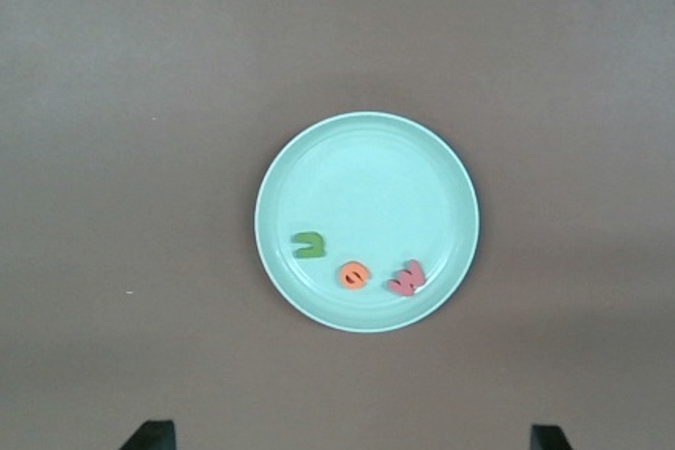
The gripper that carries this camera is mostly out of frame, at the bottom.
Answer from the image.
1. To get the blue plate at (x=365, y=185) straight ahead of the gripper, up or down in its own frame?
It's up in the gripper's frame.
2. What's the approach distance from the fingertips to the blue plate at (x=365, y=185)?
Still 39.4 cm.
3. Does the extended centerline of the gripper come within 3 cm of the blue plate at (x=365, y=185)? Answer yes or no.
no
